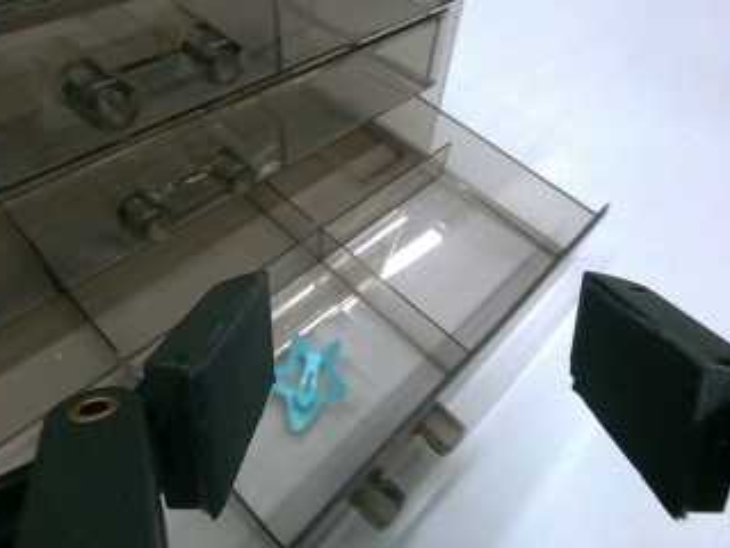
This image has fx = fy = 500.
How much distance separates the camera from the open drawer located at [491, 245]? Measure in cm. 20
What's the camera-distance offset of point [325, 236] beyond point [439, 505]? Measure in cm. 3
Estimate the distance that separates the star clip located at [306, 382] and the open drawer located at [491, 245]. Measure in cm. 9
